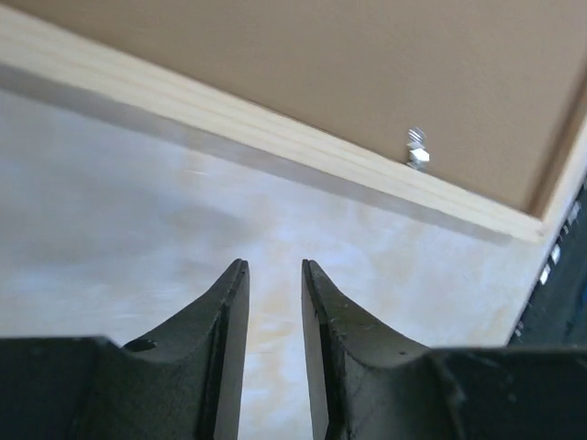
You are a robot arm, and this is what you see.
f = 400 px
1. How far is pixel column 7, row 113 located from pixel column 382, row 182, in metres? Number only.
0.155
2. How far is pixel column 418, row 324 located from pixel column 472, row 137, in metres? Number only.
0.116
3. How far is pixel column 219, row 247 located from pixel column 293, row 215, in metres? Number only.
0.038
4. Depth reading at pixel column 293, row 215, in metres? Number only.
0.186
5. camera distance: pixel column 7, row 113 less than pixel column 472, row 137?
yes
